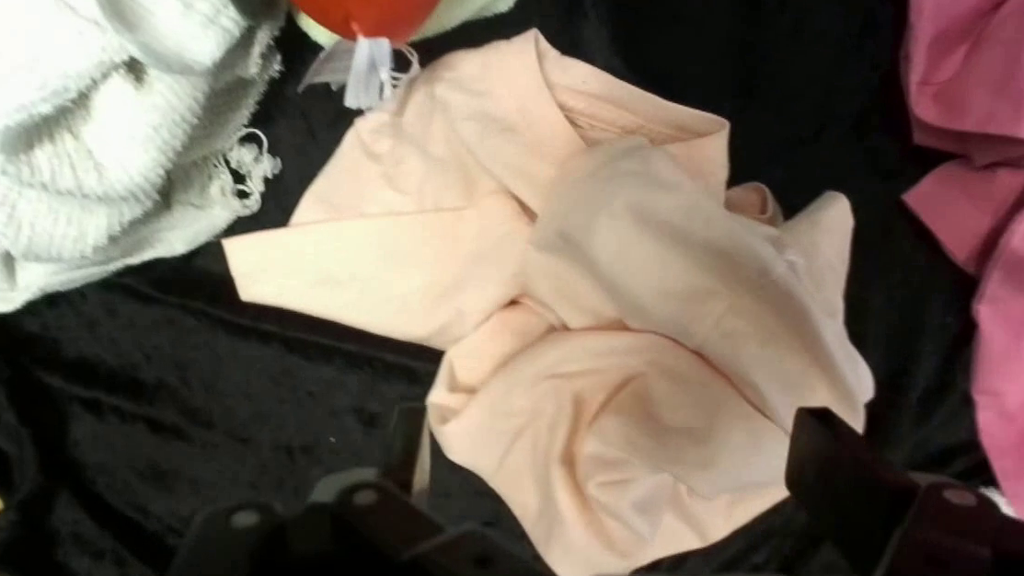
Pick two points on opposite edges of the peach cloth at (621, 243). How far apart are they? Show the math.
Physical span ≈ 19.6 cm
Edges: (443, 448), (726, 124)
Apparent span = √((726 - 443)² + (448 - 124)²) = 430 px
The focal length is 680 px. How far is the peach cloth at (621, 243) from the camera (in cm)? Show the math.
Distance = focal length × physical span / apparent span = 680 × 19.6 / 430 = 31.0 cm
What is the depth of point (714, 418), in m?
0.260
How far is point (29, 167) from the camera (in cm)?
28.4
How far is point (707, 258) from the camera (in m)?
0.253
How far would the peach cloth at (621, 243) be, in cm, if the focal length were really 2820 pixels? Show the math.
Distance = focal length × physical span / apparent span = 2820 × 19.6 / 430 = 128.5 cm
